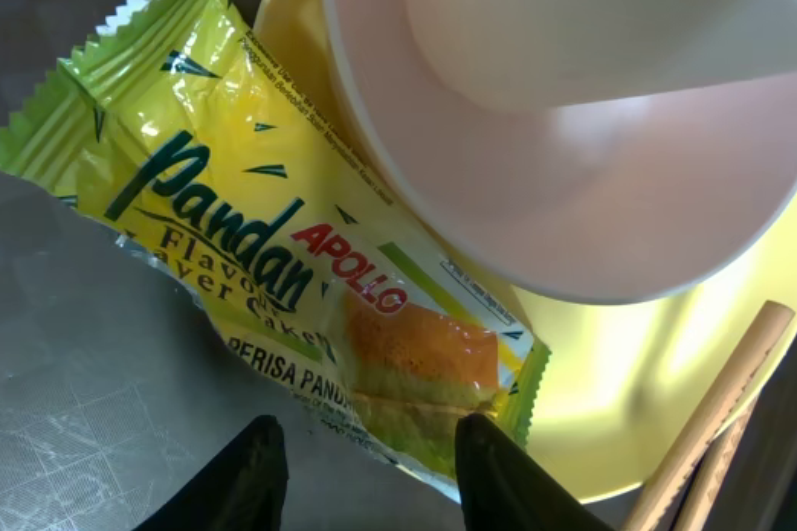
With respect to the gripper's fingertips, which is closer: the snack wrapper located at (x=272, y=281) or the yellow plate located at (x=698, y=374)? snack wrapper
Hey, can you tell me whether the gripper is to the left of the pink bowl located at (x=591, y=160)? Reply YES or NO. YES
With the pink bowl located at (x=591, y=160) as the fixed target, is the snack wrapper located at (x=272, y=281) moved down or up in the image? up
